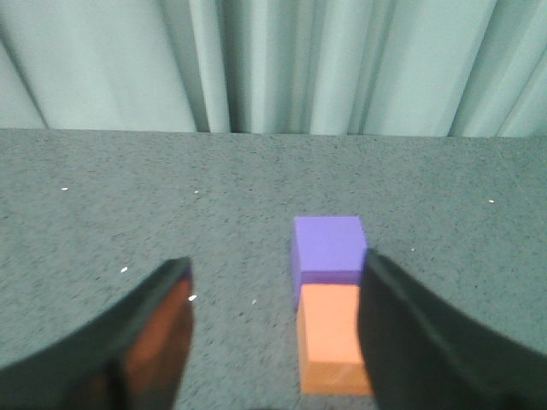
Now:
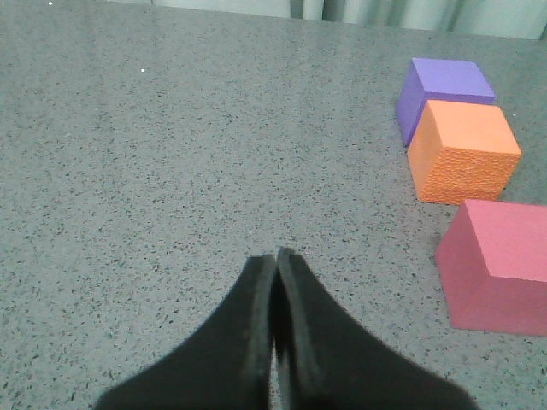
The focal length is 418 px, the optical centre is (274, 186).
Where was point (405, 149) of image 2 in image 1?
[295, 315]
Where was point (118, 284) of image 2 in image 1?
out of view
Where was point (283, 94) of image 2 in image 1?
[173, 247]
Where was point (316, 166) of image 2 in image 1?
[197, 354]
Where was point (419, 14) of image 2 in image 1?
[324, 121]
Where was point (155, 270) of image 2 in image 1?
out of view
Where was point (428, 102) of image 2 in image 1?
[303, 287]
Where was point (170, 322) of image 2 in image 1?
out of view
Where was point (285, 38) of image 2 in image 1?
[186, 162]
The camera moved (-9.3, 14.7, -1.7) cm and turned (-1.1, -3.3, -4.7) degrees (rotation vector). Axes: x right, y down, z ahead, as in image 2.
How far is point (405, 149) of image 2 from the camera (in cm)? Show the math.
Match in image 1: (295, 315)
Lens distortion: small
Without the rotation = (295, 315) rotated by (1.1, 3.3, 4.7) degrees = (309, 309)
Disparity in y = 309 - 149 = 160 px
Pixels from centre = 309 - 186 = 123 px
Depth = (focal length * move down - pixels from centre * move ahead) / disparity = (418 * 14.7 - 123 * (-1.7)) / 160 = (6144.6 - (-209.1)) / 160 = 6353.7 / 160 = 39.7 cm
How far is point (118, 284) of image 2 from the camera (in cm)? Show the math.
Match in image 1: out of view, so can't triangulate
Estimated depth: about 27.8 cm
